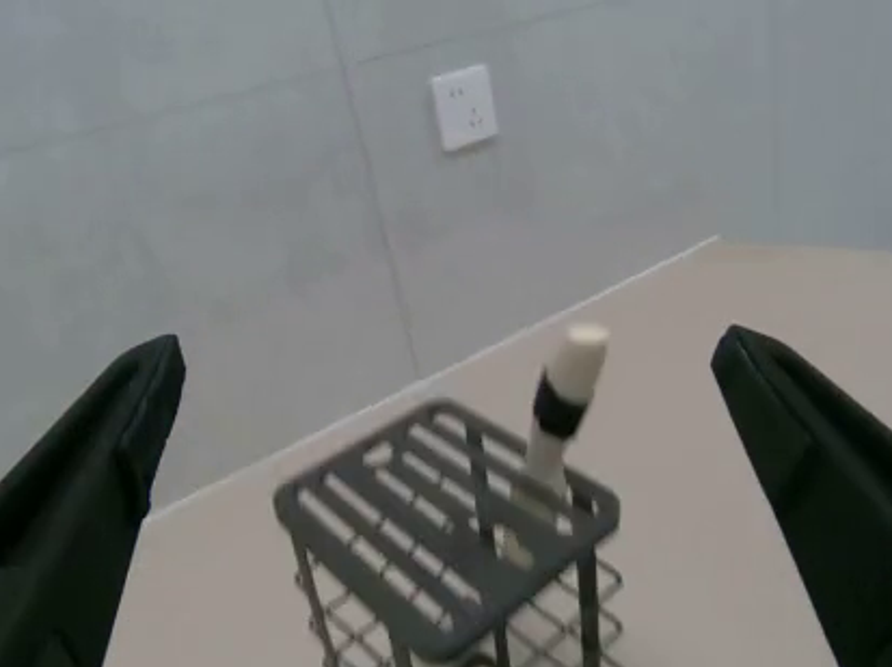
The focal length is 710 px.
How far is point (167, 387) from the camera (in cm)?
11.9
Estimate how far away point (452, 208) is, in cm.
88.5
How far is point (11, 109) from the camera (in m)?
0.607
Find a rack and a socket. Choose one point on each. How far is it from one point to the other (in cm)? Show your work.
Rack: at (407, 519), depth: about 31.4 cm
Socket: at (463, 106), depth: about 85.4 cm
Gap across the image: about 41.7 cm
Depth gap = 85.4 - 31.4 = 54.0 cm
Total distance = sqrt(gap across the image^2 + depth gap^2) = sqrt(41.7^2 + 54.0^2) = 68.2 cm
